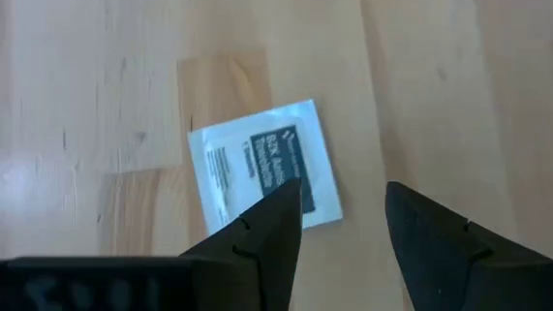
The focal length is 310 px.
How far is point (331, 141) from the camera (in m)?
0.132
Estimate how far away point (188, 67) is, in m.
0.143
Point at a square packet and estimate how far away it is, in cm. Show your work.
Location: (263, 162)
Edge pixels: (200, 189), (329, 158)
Apparent size = √((329 - 200)² + (189 - 158)²) = 133 px
Physical size ≈ 5.8 cm
Distance from the camera = focal length × physical size / apparent size = 310 × 5.8 / 133 = 13.5 cm
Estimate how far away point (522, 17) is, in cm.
12.7
